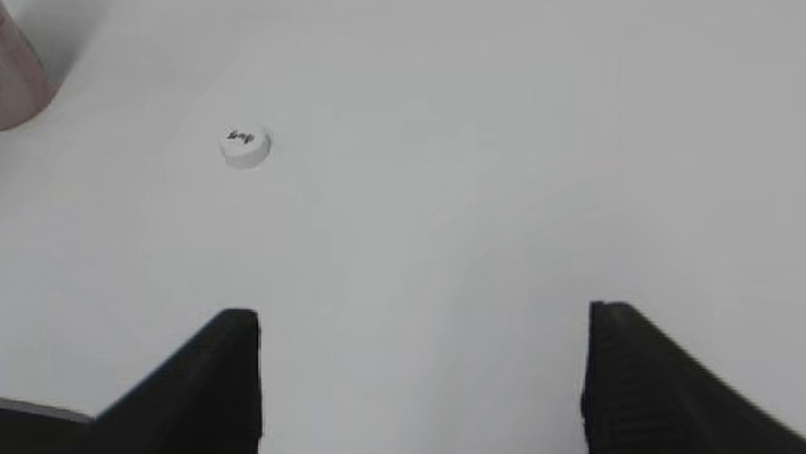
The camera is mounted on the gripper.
The left/right displacement of the bottle relative to the tool tip is 0.246 m to the left.
Projected onto the approach axis, the distance from the fingertips to the bottle comes to 0.339 m.
